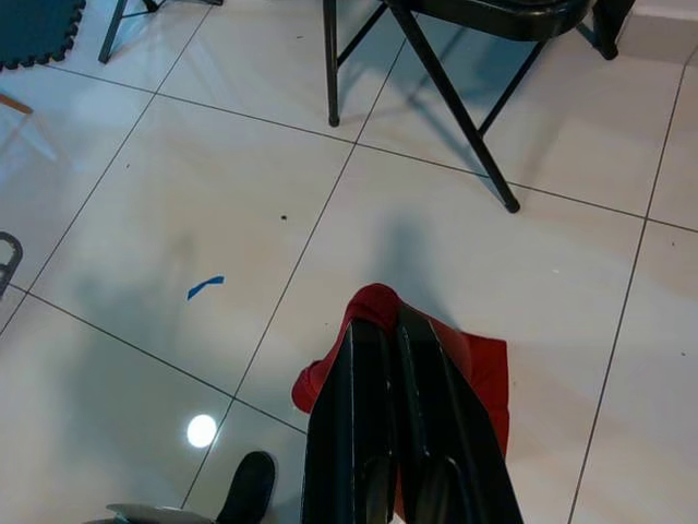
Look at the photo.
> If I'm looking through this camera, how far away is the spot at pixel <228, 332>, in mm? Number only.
838
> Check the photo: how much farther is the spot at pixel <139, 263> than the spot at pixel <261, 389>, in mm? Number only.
144
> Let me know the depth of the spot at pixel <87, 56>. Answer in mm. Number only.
1158
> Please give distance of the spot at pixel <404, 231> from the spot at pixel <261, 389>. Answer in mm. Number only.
389
